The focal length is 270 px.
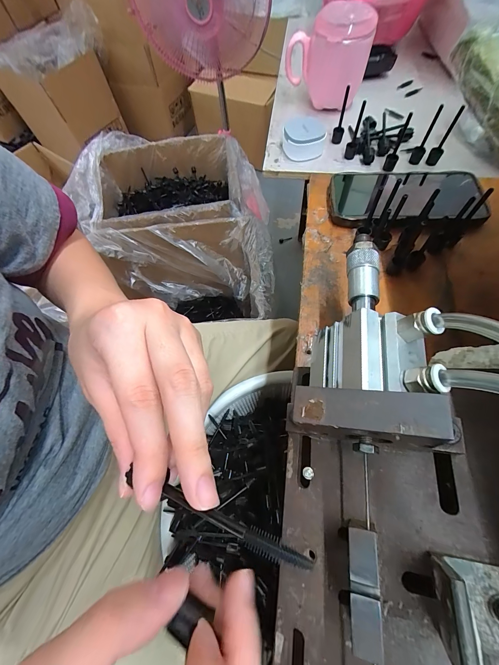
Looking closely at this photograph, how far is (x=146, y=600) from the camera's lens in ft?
0.329

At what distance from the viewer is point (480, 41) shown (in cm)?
19.4

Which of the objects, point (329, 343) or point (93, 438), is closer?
point (329, 343)

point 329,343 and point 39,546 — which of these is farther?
point 39,546

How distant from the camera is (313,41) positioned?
0.352 metres

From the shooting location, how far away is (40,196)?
0.224 metres

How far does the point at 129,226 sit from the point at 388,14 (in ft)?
2.116

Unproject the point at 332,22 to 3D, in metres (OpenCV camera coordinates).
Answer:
(0.102, -0.381, 0.333)

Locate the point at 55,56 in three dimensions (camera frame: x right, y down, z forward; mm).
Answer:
(-901, -1284, 1259)

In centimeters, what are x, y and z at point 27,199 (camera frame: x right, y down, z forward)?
(-17.3, -10.4, 21.2)

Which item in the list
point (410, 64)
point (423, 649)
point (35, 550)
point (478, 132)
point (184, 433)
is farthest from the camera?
point (410, 64)

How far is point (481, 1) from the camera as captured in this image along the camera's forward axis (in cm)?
30.5

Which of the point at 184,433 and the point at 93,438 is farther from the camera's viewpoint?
the point at 93,438

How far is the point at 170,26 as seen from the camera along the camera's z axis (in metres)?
0.731

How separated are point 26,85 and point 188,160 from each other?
3.535 feet

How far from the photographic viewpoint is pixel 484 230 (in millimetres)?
302

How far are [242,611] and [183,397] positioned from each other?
0.279 feet

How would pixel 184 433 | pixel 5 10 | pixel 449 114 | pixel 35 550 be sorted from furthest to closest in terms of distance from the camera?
1. pixel 5 10
2. pixel 449 114
3. pixel 35 550
4. pixel 184 433

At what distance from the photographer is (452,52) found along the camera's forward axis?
211 mm

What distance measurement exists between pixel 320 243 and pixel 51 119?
1.702m

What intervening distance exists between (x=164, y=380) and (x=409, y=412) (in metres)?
0.112

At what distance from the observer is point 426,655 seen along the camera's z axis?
0.449 feet

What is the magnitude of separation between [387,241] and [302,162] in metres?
0.179
